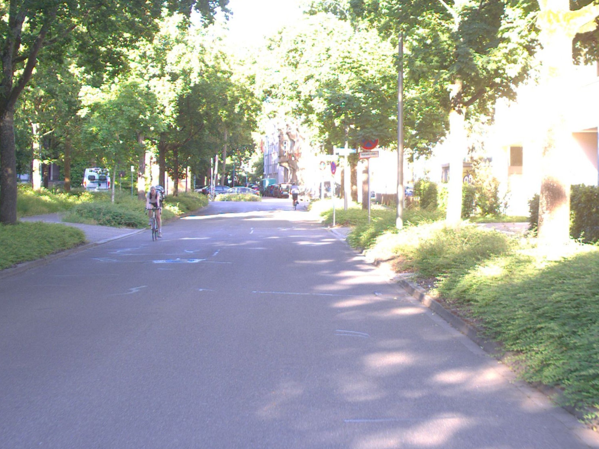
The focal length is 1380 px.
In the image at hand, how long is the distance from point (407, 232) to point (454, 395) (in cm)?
2019

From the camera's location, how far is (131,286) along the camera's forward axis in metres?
20.6

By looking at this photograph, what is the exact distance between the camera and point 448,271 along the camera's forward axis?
22440mm

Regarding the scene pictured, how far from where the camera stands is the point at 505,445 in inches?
326

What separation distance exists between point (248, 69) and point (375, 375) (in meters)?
63.7

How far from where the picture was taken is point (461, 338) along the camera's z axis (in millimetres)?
14180

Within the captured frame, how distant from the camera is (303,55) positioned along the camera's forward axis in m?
56.0

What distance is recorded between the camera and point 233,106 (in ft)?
244

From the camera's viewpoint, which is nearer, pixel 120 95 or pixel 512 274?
pixel 512 274

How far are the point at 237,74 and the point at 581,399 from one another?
215ft

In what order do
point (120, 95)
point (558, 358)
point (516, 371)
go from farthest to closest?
point (120, 95), point (516, 371), point (558, 358)

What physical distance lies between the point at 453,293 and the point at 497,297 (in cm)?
341

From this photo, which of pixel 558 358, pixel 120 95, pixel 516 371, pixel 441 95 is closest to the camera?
pixel 558 358

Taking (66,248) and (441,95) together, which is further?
(441,95)

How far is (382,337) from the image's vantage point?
1412cm

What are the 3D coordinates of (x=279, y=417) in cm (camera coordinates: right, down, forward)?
(-13, 126, 906)

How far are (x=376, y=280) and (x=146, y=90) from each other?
33.2m

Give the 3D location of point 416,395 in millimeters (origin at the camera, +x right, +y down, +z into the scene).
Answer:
(865, 1251, 10196)

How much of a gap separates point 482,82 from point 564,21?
15.3 metres

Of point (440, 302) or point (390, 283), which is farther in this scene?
point (390, 283)

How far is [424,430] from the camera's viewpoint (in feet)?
28.8

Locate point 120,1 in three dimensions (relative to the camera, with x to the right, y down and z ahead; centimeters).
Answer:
(-458, -565, 3541)

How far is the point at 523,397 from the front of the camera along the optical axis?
10276 millimetres
